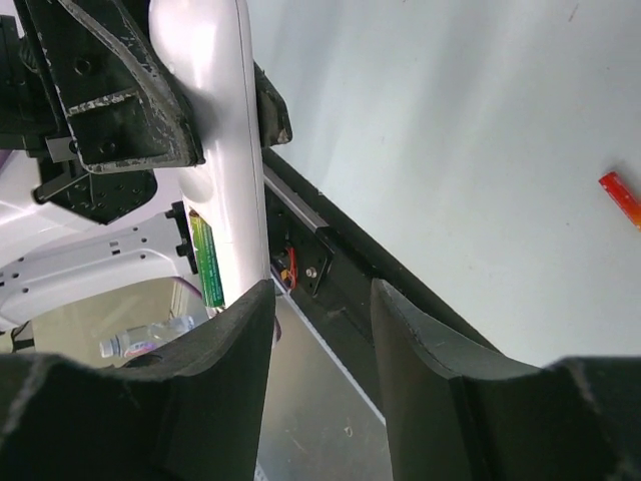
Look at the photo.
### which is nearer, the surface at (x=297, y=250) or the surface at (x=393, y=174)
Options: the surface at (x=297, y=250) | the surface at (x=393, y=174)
the surface at (x=393, y=174)

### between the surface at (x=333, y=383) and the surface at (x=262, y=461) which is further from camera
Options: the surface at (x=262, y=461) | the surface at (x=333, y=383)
the surface at (x=262, y=461)

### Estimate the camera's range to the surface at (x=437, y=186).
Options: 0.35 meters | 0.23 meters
0.35 meters

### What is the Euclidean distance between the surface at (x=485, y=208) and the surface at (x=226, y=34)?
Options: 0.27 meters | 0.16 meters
0.27 meters

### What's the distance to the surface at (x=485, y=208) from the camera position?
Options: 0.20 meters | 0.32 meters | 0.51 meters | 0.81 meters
0.32 meters

